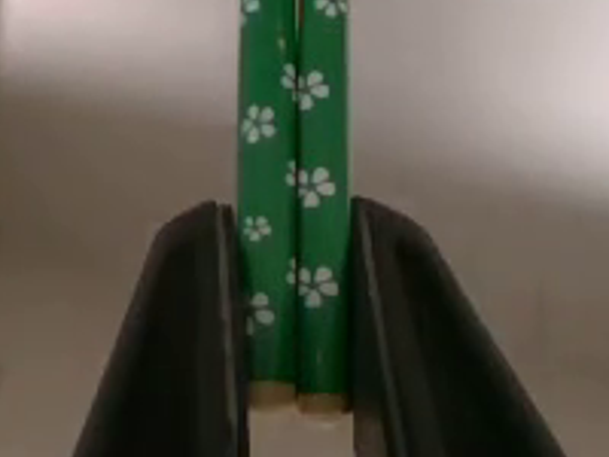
I'd like to know the distance between the spot at (50, 254) and the spot at (68, 22). Use inches. -> About 2.9 in
Estimate how far from the lens the spot at (461, 123) is. Use inches. -> About 12.0 in
In the actual world, the spot at (592, 102) is how far from the spot at (62, 245) (inches)? -> About 6.5 in
what depth is the spot at (68, 22) at
Use inches. -> About 11.4 in
What's the camera depth reading for the spot at (592, 102) (inches)? -> About 11.9 in
Compute the depth of the spot at (50, 254) in camera coordinates. Use inches. -> About 12.3 in
The spot at (62, 245) — depth (inches)? -> About 12.3 in
